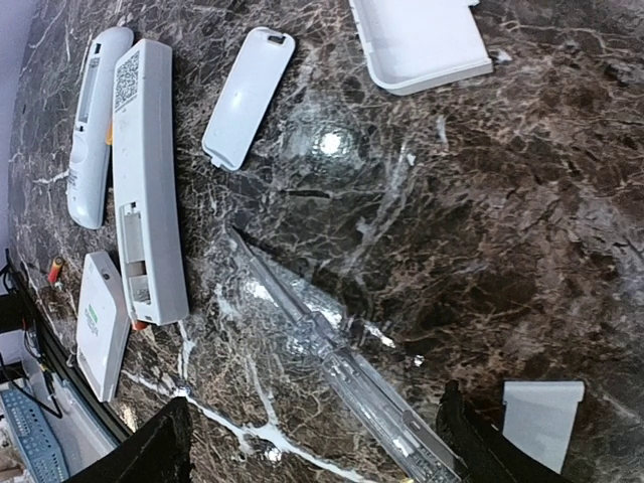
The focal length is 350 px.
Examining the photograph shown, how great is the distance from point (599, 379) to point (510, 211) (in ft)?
0.202

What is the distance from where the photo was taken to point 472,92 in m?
0.090

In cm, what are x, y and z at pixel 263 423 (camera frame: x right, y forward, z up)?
(-2.4, 15.0, -8.8)

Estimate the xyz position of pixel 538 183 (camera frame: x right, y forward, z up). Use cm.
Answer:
(6.5, 8.3, 1.7)

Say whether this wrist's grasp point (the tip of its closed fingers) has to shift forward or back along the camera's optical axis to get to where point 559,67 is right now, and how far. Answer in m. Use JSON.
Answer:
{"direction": "back", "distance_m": 0.019}

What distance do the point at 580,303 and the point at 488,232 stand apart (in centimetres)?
3.6

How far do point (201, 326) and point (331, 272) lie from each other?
3.24 inches

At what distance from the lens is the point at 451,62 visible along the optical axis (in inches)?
3.47

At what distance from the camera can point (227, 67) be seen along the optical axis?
0.140 meters

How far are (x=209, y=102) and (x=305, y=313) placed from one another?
0.105 meters

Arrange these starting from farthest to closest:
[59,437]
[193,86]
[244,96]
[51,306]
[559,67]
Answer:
[59,437]
[51,306]
[193,86]
[244,96]
[559,67]

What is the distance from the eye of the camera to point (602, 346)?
0.245 ft

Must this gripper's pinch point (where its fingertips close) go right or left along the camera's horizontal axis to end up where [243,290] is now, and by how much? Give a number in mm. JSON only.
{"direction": "left", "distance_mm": 30}

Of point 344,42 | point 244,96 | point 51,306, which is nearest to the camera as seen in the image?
point 344,42

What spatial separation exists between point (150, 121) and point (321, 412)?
0.505ft

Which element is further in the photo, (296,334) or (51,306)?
(51,306)

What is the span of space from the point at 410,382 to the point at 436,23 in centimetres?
11.9

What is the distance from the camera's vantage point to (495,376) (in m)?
0.094

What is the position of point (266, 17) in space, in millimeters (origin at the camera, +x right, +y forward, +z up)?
(-20, 127, 97)

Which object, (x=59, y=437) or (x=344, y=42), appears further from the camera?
(x=59, y=437)

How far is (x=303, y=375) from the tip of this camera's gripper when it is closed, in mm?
40

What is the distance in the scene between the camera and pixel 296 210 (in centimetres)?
12.7

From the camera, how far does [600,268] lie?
0.245ft

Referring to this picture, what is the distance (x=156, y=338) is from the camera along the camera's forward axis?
0.192 meters

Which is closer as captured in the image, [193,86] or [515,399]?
[515,399]

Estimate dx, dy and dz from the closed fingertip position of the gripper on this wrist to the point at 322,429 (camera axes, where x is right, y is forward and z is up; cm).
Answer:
(0.4, 3.8, -2.7)

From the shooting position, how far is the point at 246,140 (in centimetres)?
13.3
